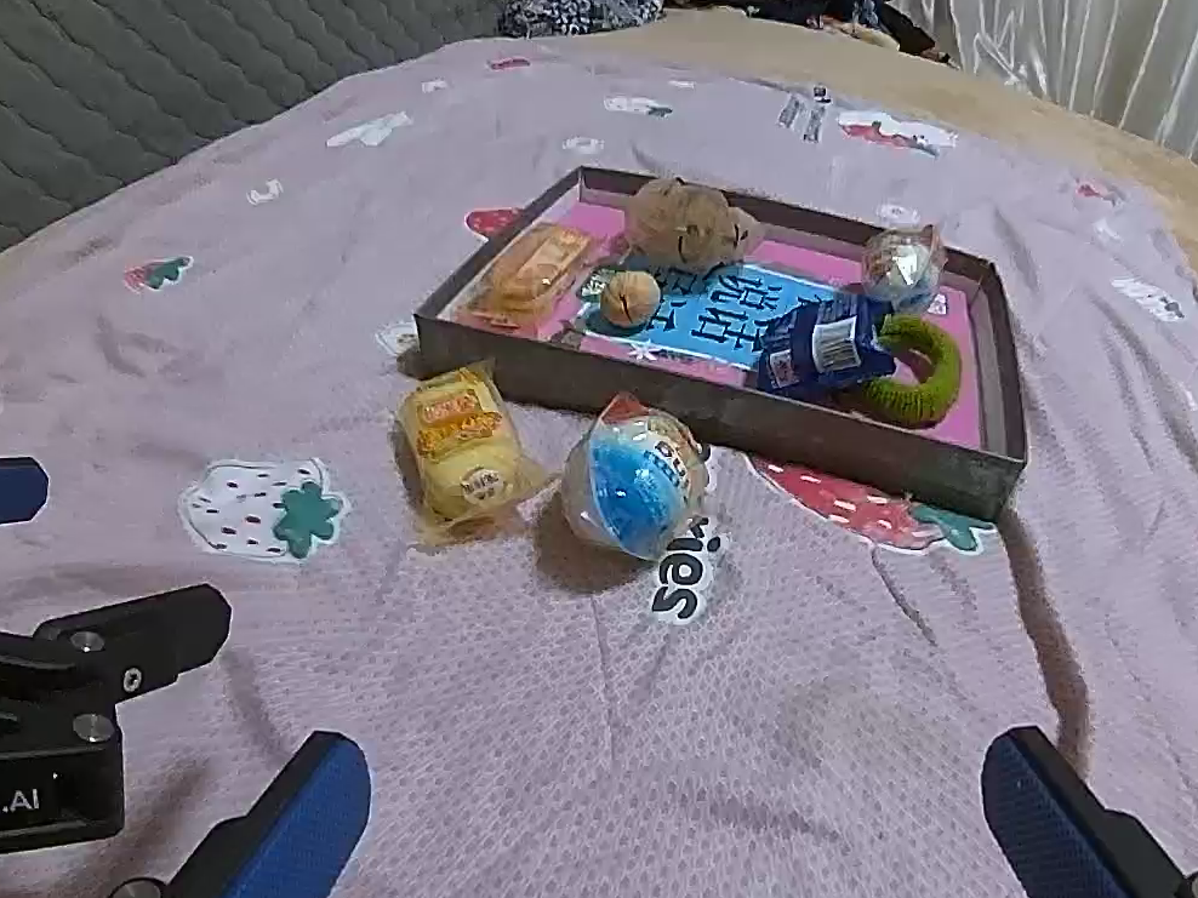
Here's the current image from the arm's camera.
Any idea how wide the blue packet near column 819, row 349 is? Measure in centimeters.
6.1 centimeters
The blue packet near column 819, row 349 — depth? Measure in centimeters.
35.0 centimeters
